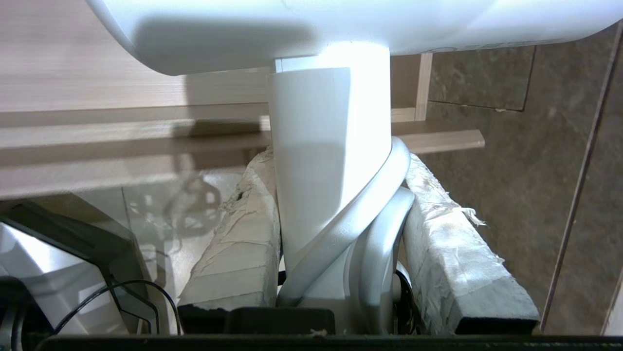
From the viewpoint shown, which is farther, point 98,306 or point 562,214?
point 98,306

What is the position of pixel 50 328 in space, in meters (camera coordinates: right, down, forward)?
(-0.381, 0.221, 0.456)

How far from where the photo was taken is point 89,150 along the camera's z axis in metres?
0.280

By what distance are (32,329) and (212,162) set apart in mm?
422

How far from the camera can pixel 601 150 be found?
308 millimetres

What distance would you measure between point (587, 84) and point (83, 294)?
0.690 m

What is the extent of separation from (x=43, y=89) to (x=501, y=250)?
2.011 ft

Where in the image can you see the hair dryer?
(326,146)

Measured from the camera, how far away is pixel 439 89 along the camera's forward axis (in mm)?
531

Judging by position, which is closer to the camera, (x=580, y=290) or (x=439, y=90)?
(x=580, y=290)

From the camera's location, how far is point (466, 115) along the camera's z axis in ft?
1.574

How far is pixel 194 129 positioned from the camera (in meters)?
0.334

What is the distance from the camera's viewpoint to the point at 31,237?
1.364ft

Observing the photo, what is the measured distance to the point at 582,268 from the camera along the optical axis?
0.344m

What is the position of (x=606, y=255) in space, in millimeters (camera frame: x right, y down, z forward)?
(300, 80, 319)

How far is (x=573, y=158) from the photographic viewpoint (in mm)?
335

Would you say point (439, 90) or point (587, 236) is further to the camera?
point (439, 90)

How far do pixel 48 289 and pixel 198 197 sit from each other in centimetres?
28.6

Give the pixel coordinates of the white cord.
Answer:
(374,194)
